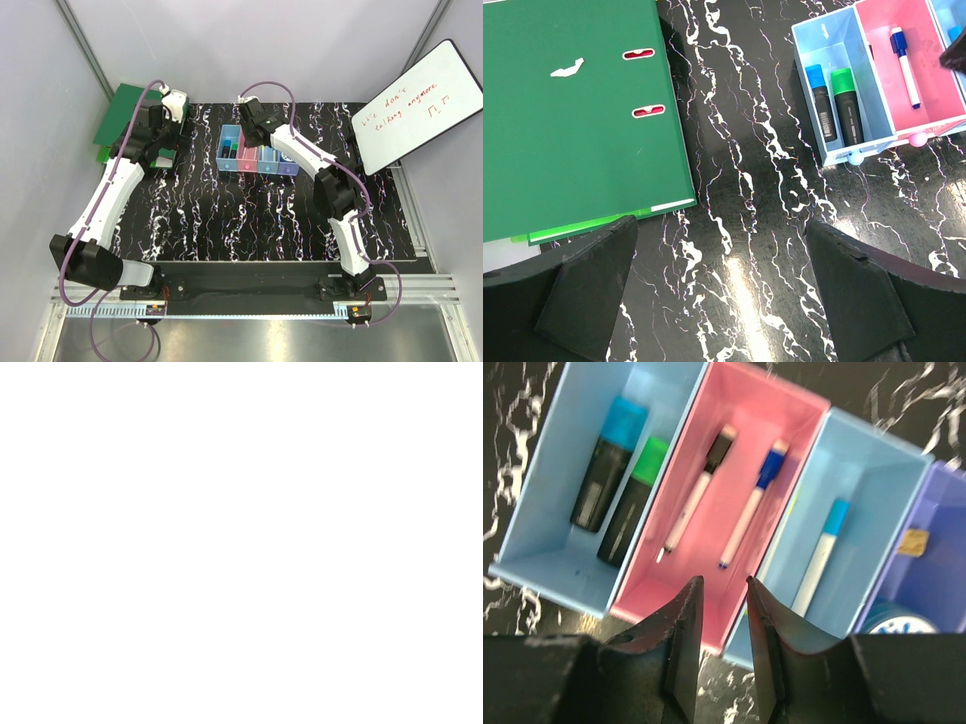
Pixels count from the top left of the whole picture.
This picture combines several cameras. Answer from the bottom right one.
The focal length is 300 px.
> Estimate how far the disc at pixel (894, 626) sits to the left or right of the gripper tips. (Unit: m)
right: 0.114 m
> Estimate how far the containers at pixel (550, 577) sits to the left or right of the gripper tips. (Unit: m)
left: 0.114 m
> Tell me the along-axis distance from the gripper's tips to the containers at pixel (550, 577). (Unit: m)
roughly 0.028 m
